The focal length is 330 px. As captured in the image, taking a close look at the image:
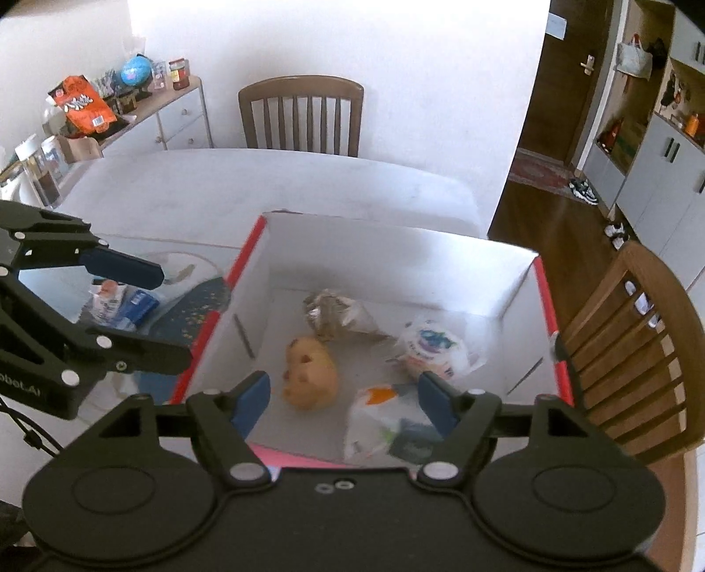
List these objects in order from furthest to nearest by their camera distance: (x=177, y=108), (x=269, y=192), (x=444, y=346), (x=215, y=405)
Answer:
(x=177, y=108) > (x=269, y=192) > (x=444, y=346) > (x=215, y=405)

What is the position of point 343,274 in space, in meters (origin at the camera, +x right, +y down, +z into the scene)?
(-0.004, -0.029, 0.354)

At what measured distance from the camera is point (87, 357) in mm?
98

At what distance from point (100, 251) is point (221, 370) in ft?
0.447

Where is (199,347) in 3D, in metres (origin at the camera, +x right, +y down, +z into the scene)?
(-0.106, 0.033, 0.220)

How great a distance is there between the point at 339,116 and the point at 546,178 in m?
1.948

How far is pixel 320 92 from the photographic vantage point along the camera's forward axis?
39.49 inches

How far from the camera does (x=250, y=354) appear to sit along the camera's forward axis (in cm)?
31.7

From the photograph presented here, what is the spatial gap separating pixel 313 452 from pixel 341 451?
0.025 m

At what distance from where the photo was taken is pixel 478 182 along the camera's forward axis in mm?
1225

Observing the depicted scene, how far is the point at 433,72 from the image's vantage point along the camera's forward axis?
0.915 m

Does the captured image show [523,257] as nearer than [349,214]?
Yes

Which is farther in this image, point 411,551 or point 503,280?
point 503,280

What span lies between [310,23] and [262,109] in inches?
15.34

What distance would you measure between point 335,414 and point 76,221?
0.875 feet

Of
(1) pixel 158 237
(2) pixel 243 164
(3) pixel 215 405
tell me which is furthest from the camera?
(2) pixel 243 164

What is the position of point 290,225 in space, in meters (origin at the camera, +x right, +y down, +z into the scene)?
(-0.055, -0.075, 0.315)

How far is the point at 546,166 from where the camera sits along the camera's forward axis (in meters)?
2.259

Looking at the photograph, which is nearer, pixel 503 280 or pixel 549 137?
pixel 503 280

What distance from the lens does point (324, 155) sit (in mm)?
605

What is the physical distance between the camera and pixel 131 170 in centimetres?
61.4

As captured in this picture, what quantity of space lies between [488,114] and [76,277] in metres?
1.309

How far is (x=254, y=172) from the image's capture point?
56.8 cm
